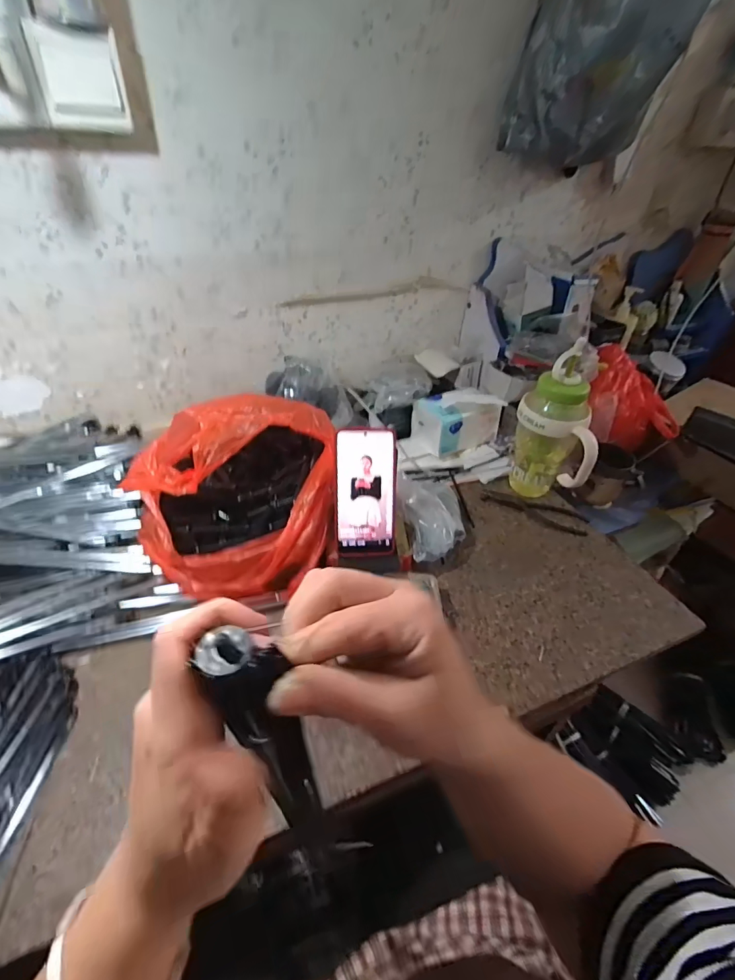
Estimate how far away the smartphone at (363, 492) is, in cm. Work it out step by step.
Opposite edges: (367, 428), (366, 554)
True span across the line of sight ≈ 16.1 cm
Span in the image = √((367 − 366)² + (554 − 428)²) = 126 px
Focal length ≈ 450 px
Distance from the camera = focal length × true span ÷ span in the image = 450 × 16.1 ÷ 126 = 57.5 cm
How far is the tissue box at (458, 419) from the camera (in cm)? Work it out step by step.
Opposite edges: (411, 429), (504, 405)
True span across the line of sight ≈ 18.2 cm
Span in the image = √((504 − 411)² + (429 − 405)²) = 96 px
Distance from the camera = focal length × true span ÷ span in the image = 450 × 18.2 ÷ 96 = 85.3 cm
